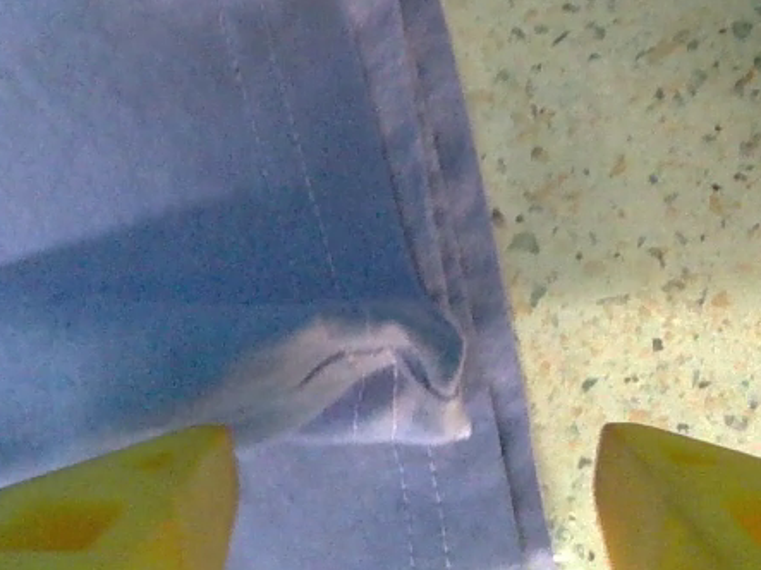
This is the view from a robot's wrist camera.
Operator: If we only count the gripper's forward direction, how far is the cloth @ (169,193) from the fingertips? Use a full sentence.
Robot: The approach-axis offset between the TCP and the cloth @ (169,193) is 41mm.
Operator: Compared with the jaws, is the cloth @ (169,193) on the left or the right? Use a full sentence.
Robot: Horizontally, the cloth @ (169,193) is offset from the gripper to the left.
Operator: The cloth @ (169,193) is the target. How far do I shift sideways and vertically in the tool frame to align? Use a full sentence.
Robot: To center the cloth @ (169,193) on the tool axis, the gripper moves 44mm to the left and 22mm up.
